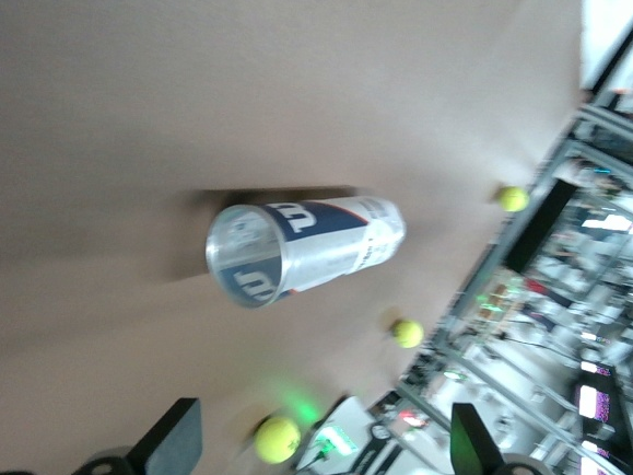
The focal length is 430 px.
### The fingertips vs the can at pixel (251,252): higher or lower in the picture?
lower

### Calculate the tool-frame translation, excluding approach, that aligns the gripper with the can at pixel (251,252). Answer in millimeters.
left 70 millimeters, then up 57 millimeters

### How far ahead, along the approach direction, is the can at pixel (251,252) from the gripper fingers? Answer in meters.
0.176 meters

